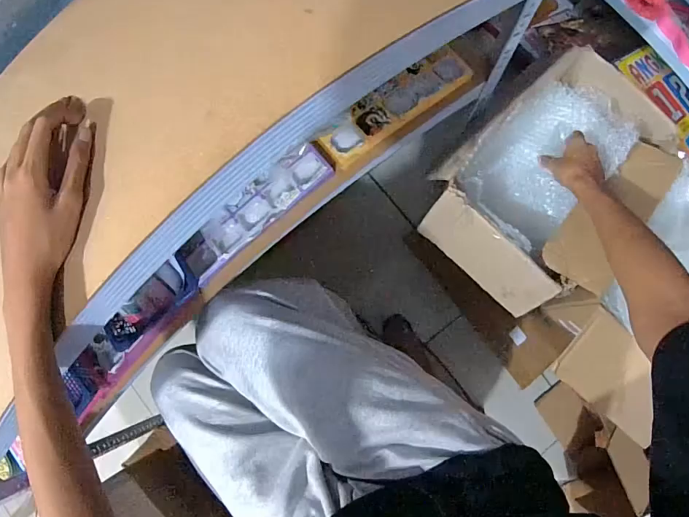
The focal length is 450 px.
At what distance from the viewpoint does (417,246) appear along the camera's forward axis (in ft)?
3.390

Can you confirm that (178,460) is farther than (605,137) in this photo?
Yes

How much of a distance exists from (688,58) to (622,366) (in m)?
0.638

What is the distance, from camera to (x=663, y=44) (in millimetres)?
620

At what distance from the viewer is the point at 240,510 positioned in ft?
1.526

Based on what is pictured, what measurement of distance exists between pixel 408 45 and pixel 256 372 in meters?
0.360

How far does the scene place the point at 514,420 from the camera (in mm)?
964

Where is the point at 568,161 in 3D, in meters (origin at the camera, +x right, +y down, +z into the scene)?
(0.280, -0.131, 0.515)

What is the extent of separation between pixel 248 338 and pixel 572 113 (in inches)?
22.94

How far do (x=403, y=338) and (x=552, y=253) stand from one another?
0.509 metres

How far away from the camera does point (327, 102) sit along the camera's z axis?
324 millimetres

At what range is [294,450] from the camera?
48.9cm

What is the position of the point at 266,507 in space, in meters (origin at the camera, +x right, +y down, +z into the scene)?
(-0.098, 0.275, 0.445)

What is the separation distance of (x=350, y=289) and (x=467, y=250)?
0.463 m

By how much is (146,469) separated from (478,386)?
740 mm

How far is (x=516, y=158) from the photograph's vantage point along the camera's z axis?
0.623 metres

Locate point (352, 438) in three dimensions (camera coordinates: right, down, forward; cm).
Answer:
(0.4, 17.9, 42.6)

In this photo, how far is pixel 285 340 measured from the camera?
479 mm

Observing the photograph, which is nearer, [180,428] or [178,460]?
[180,428]

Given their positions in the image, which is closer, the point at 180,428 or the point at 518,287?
the point at 180,428

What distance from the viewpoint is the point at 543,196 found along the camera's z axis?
0.613 m
